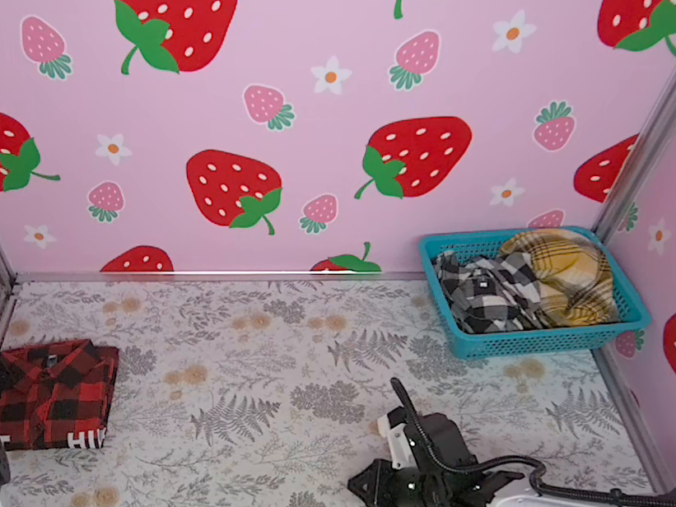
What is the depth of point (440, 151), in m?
1.061
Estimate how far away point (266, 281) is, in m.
1.229
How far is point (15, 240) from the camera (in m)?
1.194
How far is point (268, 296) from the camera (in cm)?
120.8
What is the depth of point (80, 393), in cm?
101.1
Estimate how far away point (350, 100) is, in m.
0.983
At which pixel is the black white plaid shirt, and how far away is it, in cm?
(485, 295), 106.4 cm
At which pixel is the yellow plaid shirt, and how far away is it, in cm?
(574, 282), 108.6 cm
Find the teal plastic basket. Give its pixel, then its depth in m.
(515, 290), 1.090 m
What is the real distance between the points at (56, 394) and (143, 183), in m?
0.411
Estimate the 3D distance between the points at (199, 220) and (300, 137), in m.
0.254
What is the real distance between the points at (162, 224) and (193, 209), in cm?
7.3
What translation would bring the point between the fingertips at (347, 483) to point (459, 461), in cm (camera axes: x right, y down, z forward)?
10.8, -7.3, -18.5
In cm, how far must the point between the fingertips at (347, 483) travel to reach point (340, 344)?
30.1
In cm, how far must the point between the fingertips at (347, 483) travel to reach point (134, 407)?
38.8
